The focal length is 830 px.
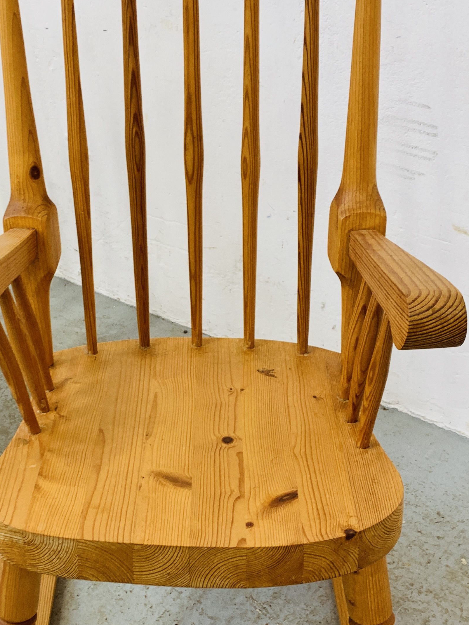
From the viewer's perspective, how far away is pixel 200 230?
1023 mm

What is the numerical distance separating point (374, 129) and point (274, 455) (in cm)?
38

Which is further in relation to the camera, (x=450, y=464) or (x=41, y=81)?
(x=41, y=81)

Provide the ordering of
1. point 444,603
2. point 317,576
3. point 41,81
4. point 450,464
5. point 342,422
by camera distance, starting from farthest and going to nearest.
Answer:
point 41,81 → point 450,464 → point 444,603 → point 342,422 → point 317,576

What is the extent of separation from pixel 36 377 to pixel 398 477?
1.30 ft

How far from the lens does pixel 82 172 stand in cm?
99

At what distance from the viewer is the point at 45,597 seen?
44.4 inches

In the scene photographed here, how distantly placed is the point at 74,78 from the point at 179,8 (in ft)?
1.97

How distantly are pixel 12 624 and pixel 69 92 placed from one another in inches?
24.0

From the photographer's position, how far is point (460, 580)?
122 centimetres

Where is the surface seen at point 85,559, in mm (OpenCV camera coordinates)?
(-136, 225, 737)

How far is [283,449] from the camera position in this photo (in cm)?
86

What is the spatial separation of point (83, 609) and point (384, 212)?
0.70 metres

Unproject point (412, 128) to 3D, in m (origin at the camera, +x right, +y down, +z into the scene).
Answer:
(0.28, -0.29, 1.35)

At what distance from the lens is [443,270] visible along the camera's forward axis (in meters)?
1.42

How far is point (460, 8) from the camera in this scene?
4.08 ft

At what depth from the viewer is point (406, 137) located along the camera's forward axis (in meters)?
1.36

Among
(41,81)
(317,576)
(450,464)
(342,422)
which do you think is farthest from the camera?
(41,81)

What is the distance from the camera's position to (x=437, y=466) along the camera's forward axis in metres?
1.44

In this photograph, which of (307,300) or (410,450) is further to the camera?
(410,450)

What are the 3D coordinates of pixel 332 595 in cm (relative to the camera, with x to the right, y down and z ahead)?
(14, 41, 121)

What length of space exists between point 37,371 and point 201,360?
22 cm

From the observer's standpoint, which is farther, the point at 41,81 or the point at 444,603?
the point at 41,81
